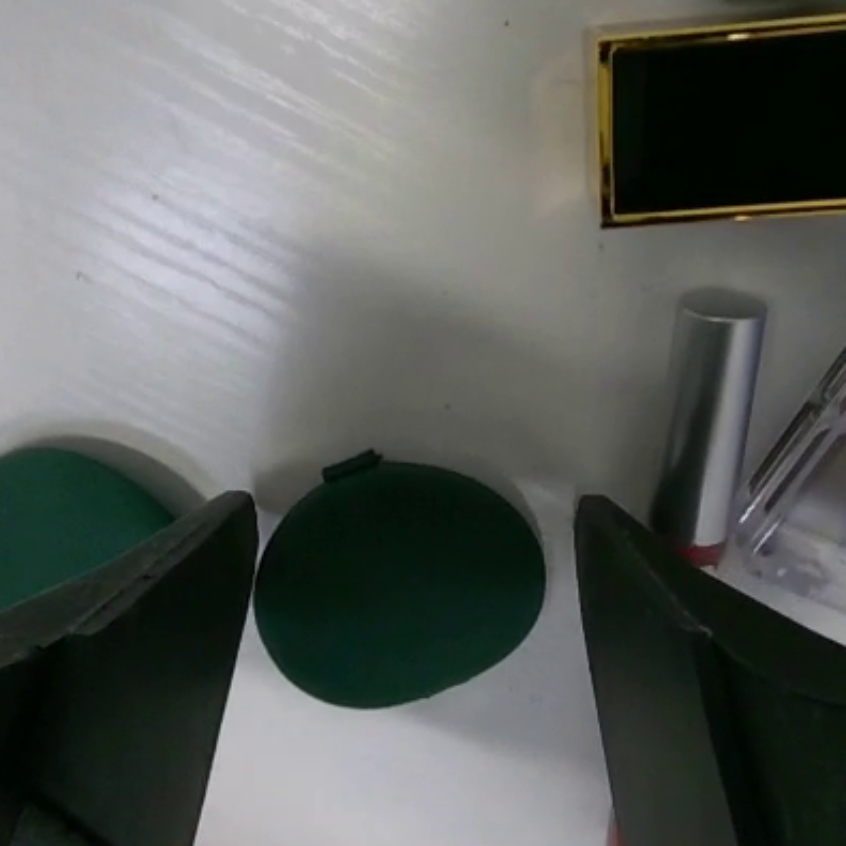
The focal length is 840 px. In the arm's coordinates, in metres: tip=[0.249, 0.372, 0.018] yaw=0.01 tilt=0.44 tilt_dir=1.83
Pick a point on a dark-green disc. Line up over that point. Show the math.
Dark-green disc: pixel (399, 583)
Going straight down, the gripper lands at: (412, 513)
Error right in the image ≈ -0.001 m
Error up in the image ≈ -0.010 m
Image right, in the arm's axes = (cos(yaw), sin(yaw)) = (cos(0.01), sin(0.01)) = (1.000, 0.010)
Image up, in the arm's axes = (-sin(yaw), cos(yaw)) = (-0.010, 1.000)
Move = error right × image right + error up × image up = -0.001 × (1.000, 0.010) + (-0.010) × (-0.010, 1.000) = (-0.001, -0.010) m
Goal = tip + move = (0.249, 0.372) + (-0.001, -0.010) = (0.248, 0.362) m
Length of the move = √((-0.001)² + (-0.010)²) = 0.010 m
Lined up before moving (within 0.02 m)? 0.010 < 0.02, so yes
